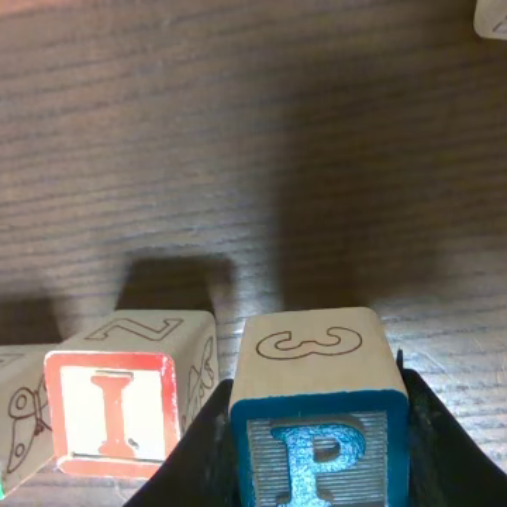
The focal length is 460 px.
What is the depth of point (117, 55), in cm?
11.7
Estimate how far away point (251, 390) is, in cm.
7.4
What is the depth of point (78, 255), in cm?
12.7
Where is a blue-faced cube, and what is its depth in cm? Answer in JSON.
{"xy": [320, 403], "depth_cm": 7.2}
